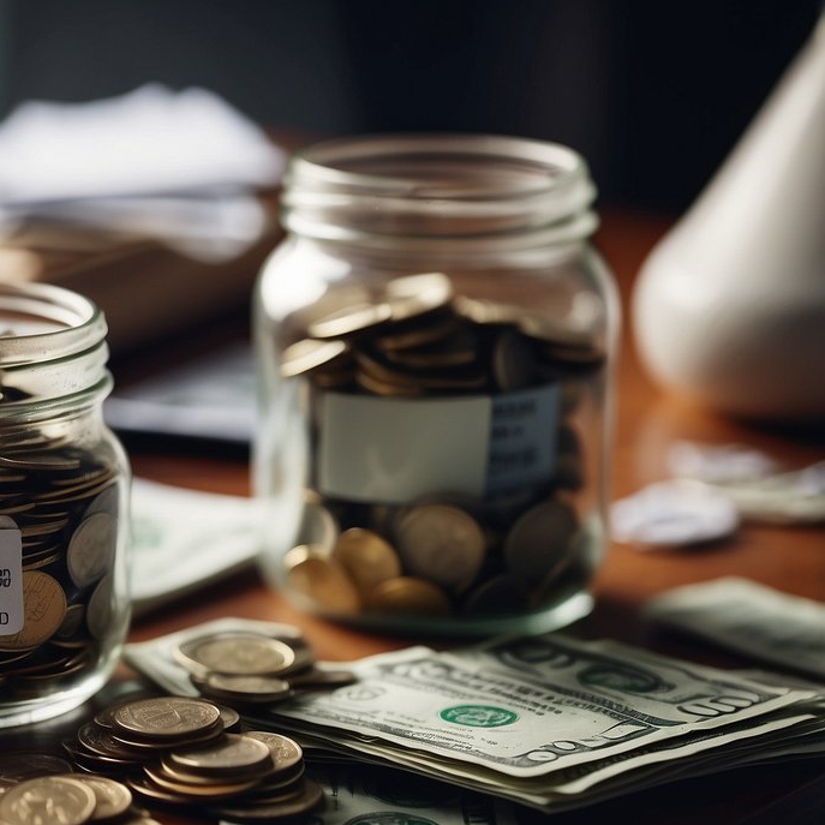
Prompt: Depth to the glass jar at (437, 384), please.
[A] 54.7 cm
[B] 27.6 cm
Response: [A]

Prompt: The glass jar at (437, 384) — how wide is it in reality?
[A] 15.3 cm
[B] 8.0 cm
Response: [B]

